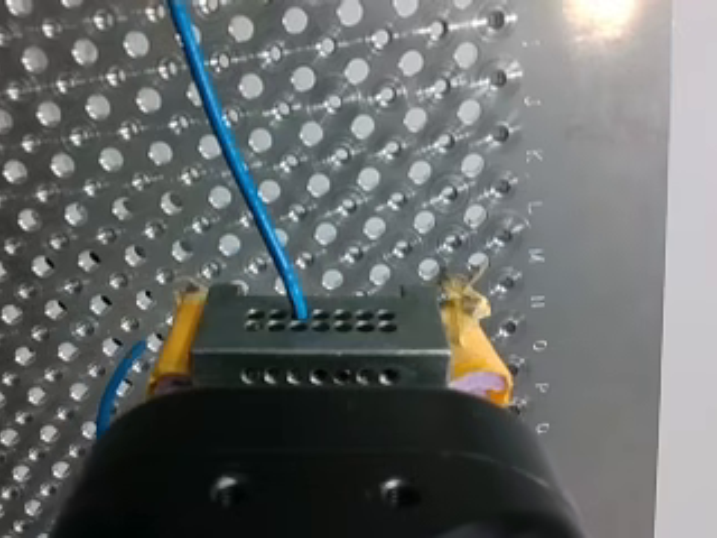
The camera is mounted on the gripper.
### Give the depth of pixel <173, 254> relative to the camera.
Around 0.305 metres

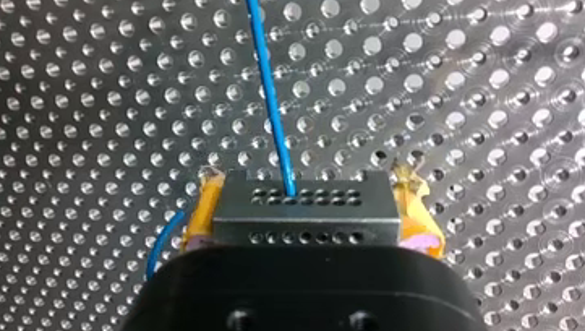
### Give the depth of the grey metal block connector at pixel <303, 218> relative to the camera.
Around 0.106 metres

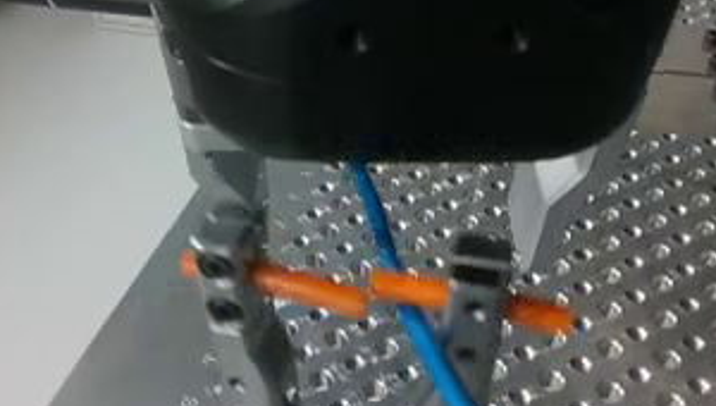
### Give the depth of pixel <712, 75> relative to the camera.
Around 0.428 metres

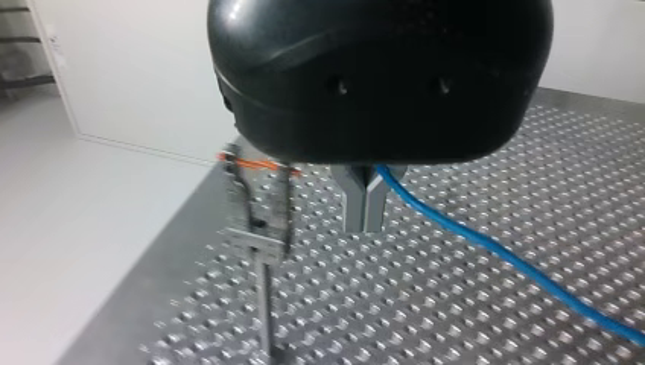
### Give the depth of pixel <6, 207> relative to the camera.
Around 1.405 metres

